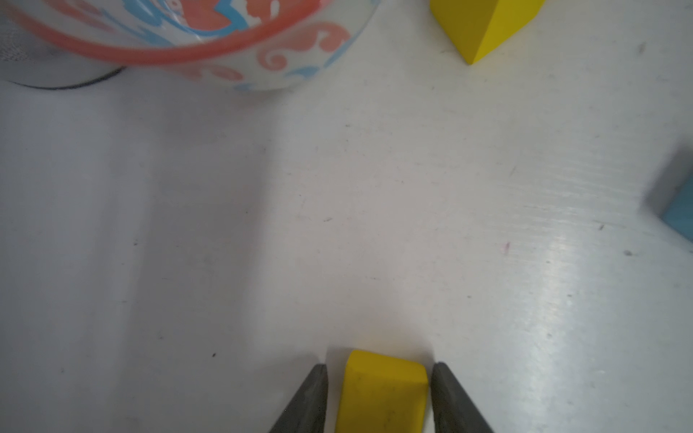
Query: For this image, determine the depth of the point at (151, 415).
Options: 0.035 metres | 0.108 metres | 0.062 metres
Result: 0.108 metres
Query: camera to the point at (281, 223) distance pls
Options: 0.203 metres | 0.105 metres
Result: 0.105 metres
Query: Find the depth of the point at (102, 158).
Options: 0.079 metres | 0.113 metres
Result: 0.113 metres
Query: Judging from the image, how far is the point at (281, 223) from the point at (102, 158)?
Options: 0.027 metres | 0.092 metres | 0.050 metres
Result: 0.092 metres
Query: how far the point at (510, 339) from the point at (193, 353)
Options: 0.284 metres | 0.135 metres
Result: 0.135 metres
